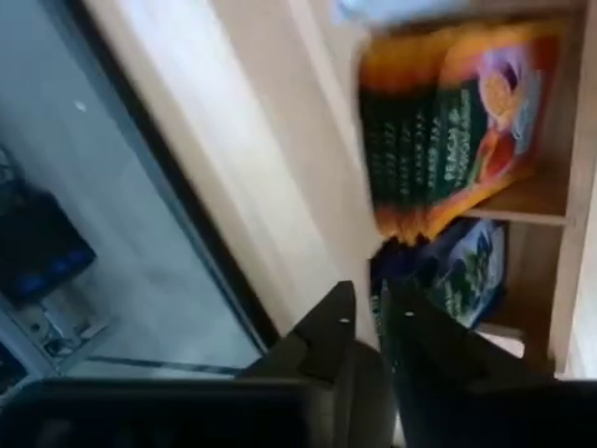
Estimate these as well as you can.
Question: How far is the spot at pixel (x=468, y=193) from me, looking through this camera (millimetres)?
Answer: 143 mm

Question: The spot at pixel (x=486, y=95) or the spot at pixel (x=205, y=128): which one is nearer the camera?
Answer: the spot at pixel (x=486, y=95)

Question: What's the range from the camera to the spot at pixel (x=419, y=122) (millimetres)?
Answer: 121 mm

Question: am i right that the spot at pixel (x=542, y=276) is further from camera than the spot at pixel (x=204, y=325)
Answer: no

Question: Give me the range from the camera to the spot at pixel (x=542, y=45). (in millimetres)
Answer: 142 mm

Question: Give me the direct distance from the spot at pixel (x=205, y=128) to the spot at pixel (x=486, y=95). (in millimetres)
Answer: 200 mm

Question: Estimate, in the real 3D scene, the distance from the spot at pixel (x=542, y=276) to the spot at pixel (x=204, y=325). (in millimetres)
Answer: 1970 mm

